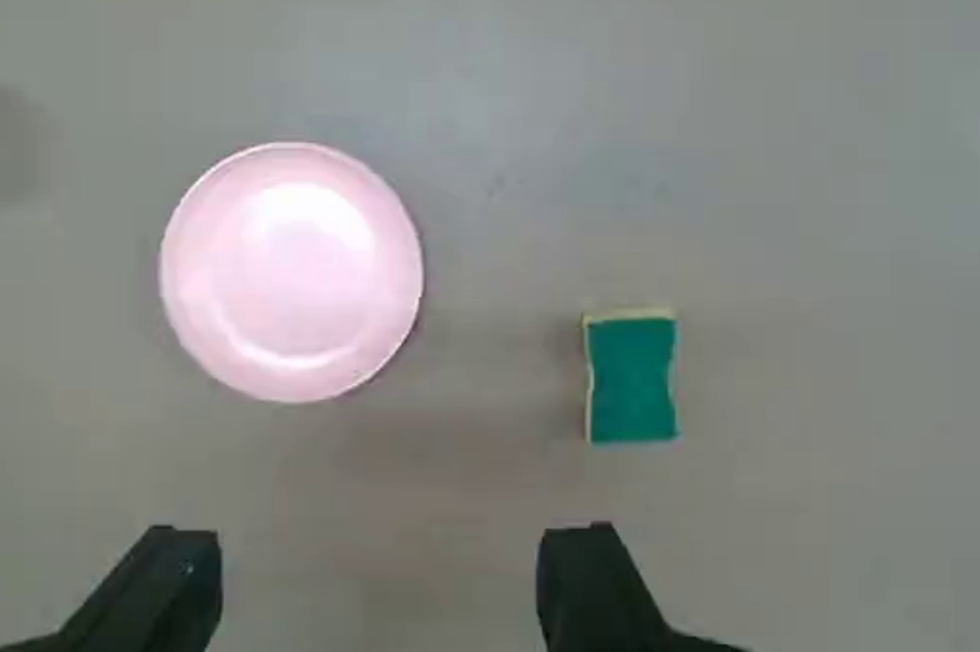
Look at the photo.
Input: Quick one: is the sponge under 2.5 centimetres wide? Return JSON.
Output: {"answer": false}
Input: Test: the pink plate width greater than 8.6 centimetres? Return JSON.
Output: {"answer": true}
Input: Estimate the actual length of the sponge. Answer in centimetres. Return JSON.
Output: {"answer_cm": 10.2}
